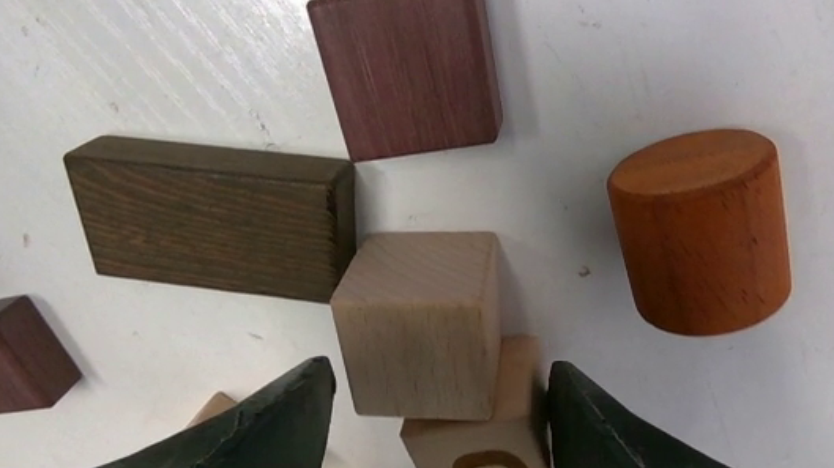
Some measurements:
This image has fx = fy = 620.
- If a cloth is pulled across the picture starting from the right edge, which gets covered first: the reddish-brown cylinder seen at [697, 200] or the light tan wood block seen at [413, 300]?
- the reddish-brown cylinder
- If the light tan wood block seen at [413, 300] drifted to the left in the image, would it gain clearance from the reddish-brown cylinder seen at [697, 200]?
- yes
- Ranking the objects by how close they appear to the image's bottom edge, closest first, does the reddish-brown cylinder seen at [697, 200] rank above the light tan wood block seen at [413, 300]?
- no
